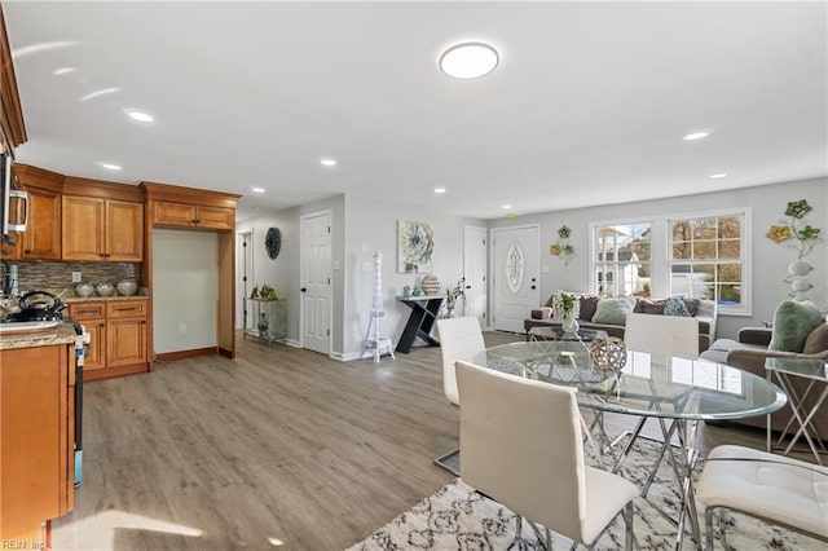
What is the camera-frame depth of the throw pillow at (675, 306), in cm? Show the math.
Edges: (663, 313), (690, 313)
Physical span across the line of sight ≈ 35.3 cm
Apparent span = 690 − 663 = 27 px
Focal length ≈ 370 px
Depth = focal length × physical span ÷ apparent span = 370 × 35.3 ÷ 27 = 483.7 cm
